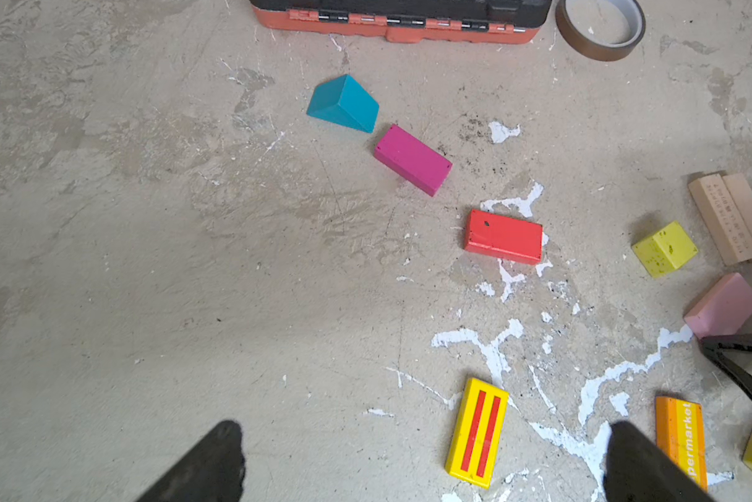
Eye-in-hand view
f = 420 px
Width-wise, the striped brick comes in at 3.1 cm.
The distance from the camera to the striped brick is 27.8 cm.
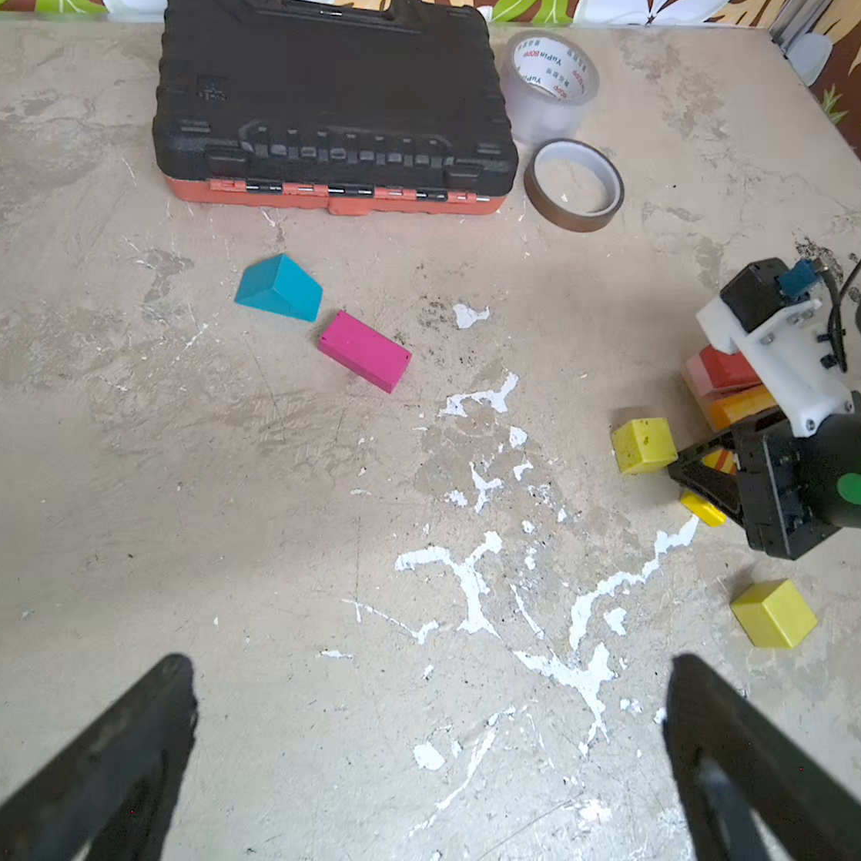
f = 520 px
The distance from the camera to the teal wedge is 35.3 cm.
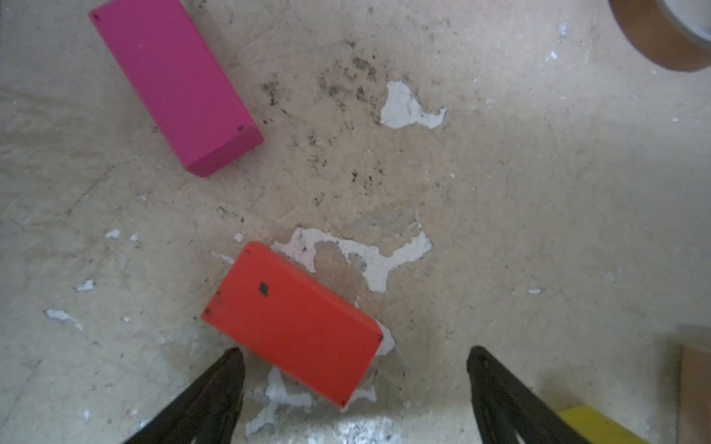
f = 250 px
The distance from the camera to the magenta block at pixel x=177, y=84 is 8.7 cm.
